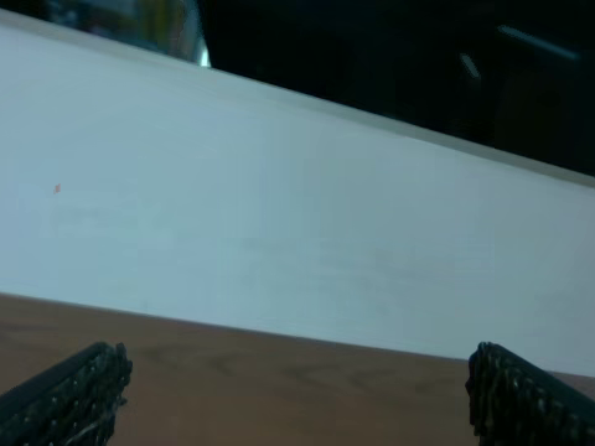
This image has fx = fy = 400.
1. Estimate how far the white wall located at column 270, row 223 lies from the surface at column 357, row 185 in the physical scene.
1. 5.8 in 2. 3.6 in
1
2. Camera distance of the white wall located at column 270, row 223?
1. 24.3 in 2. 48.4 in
1
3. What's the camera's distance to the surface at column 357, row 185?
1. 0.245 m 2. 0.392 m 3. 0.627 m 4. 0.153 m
3
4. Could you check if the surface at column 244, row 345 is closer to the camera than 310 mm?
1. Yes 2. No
2
